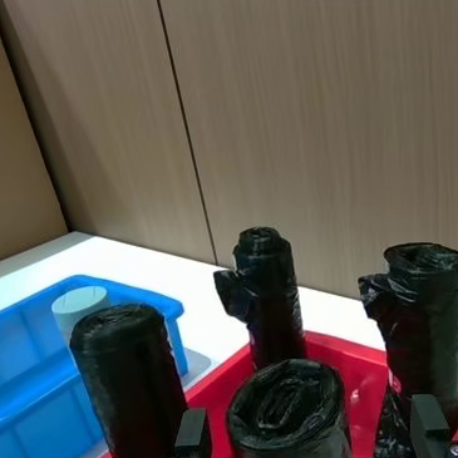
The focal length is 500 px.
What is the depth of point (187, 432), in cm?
16.4
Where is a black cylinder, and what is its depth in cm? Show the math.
Pixel: (289, 426)
Opposite edges: (233, 450), (347, 433)
Apparent size = √((347 − 233)² + (450 − 433)²) = 115 px
Physical size ≈ 4.0 cm
Distance from the camera = focal length × physical size / apparent size = 500 × 4.0 / 115 = 17.4 cm
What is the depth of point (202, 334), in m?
0.54
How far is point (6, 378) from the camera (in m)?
0.49
